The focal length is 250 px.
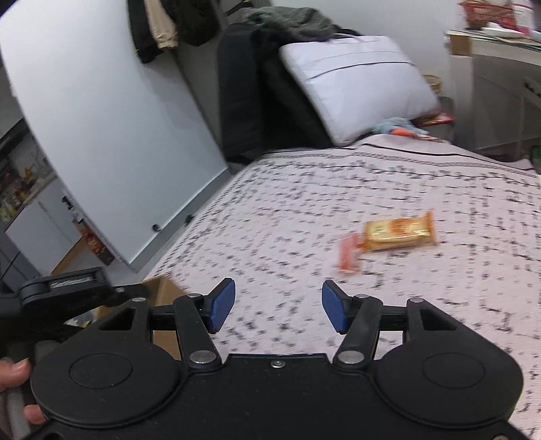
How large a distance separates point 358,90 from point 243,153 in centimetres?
31.5

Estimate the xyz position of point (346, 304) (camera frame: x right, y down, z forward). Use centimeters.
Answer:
(2.7, 3.2, 9.5)

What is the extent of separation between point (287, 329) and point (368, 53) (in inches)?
24.83

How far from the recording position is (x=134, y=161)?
117.5cm

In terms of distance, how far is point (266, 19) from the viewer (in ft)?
1.474

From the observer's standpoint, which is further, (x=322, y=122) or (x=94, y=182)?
(x=94, y=182)

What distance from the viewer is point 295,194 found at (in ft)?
1.526

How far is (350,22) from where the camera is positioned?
630 mm

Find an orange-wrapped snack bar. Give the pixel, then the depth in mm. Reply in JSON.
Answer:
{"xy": [399, 231], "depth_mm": 288}

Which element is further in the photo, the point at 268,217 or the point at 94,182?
the point at 94,182

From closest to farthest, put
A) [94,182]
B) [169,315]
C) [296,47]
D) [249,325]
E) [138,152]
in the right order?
1. [169,315]
2. [249,325]
3. [296,47]
4. [94,182]
5. [138,152]

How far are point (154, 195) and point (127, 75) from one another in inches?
28.25

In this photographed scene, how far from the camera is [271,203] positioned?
470 mm

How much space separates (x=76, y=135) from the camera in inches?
35.23

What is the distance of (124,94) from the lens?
3.395 ft

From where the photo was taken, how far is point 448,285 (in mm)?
226

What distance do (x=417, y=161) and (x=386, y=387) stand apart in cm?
43.3

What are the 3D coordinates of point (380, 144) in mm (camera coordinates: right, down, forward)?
(195, -153, 440)
